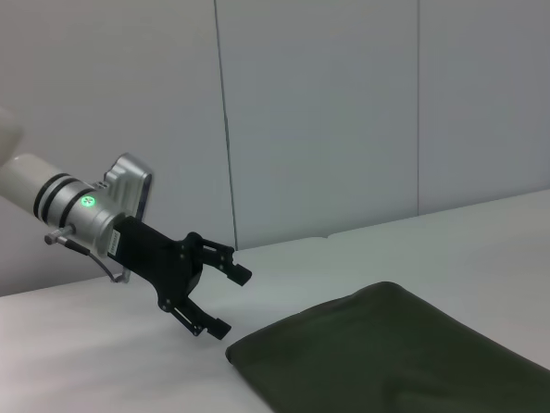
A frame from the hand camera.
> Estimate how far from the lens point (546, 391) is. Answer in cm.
~47.5cm.
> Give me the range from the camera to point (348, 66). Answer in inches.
~38.7in.
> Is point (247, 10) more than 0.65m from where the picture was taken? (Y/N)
Y.
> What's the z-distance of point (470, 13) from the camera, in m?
~1.052m.
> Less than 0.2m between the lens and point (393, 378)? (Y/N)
N.
